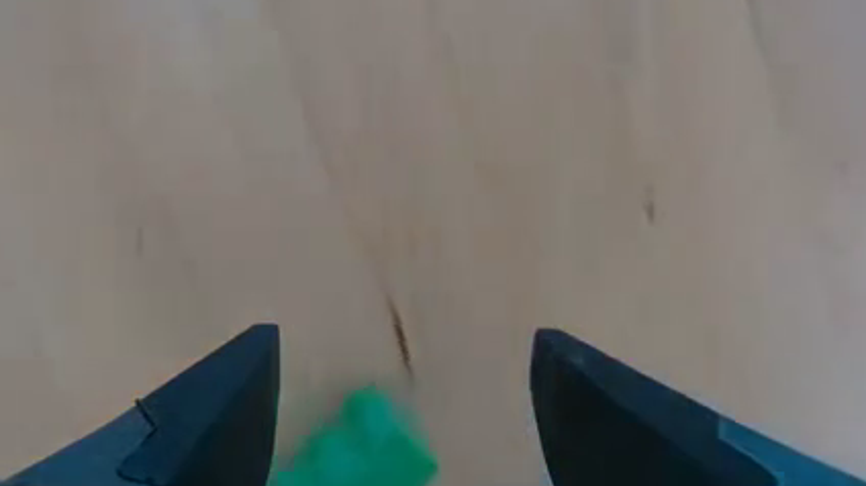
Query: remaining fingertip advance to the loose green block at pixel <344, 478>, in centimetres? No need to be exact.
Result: 7 centimetres
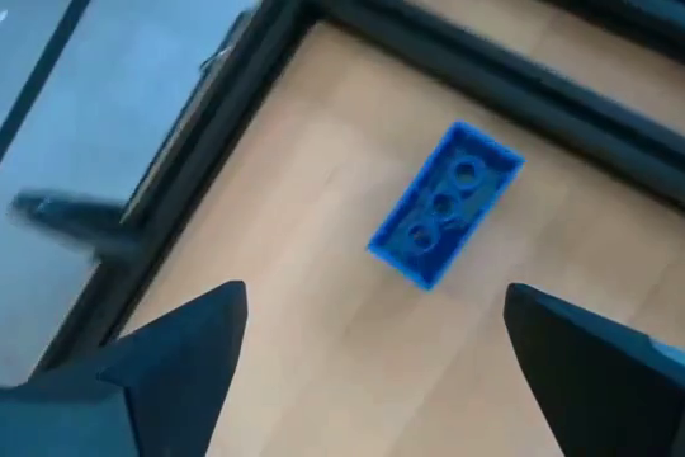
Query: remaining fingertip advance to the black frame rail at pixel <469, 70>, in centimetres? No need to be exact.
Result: 10 centimetres
